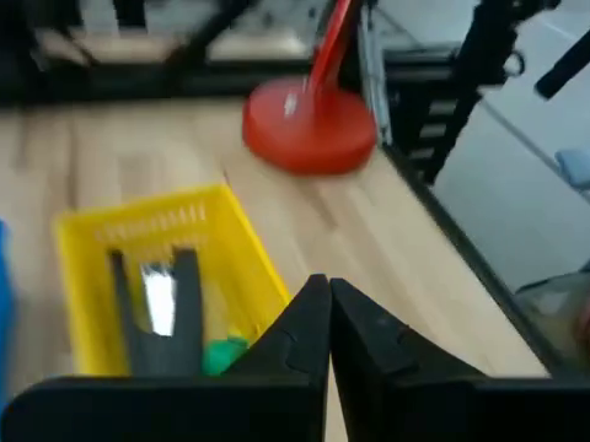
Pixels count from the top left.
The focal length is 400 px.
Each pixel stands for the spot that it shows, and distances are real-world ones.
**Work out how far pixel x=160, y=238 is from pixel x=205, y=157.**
Around 12.5 cm

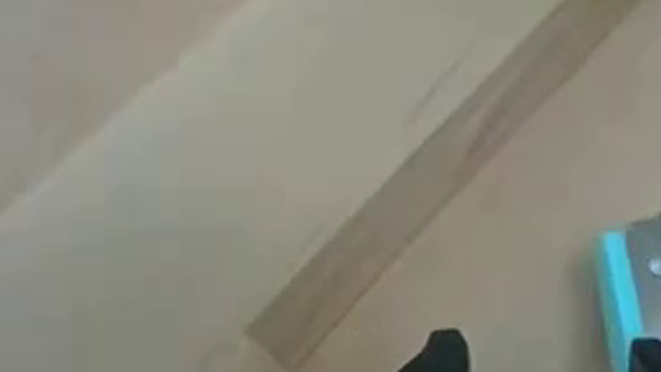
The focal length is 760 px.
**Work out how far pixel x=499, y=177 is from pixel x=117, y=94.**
Around 7.1 cm

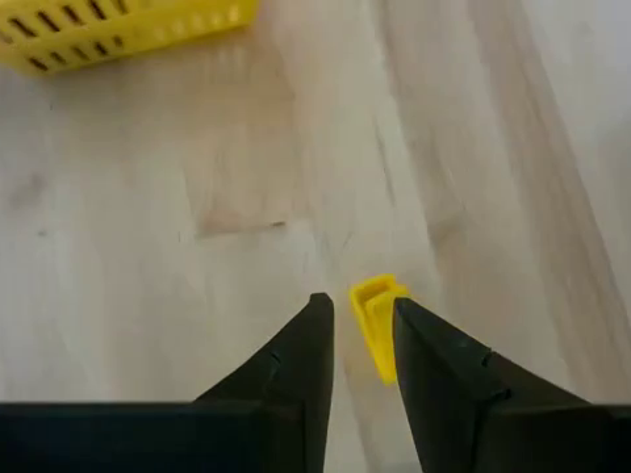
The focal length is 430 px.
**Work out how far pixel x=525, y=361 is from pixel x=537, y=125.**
Around 10.4 cm

